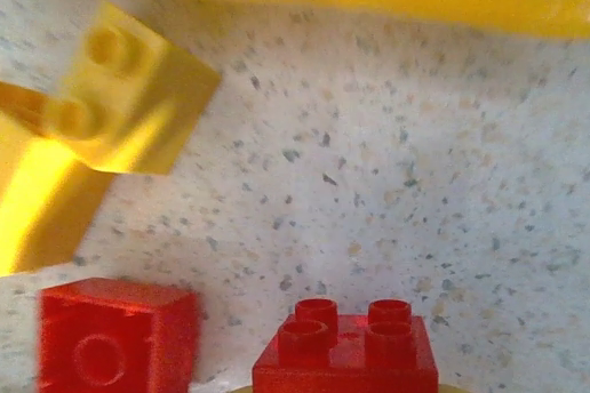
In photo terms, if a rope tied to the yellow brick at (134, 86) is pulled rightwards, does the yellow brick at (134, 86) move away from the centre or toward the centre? toward the centre
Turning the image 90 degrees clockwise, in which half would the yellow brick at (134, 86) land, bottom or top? top
